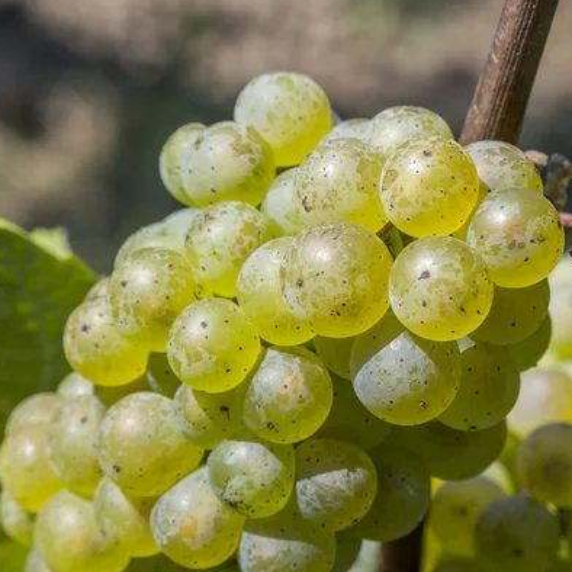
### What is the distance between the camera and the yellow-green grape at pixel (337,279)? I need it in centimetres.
It's 20.2cm away.

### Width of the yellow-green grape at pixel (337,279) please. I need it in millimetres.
Probably around 14mm.

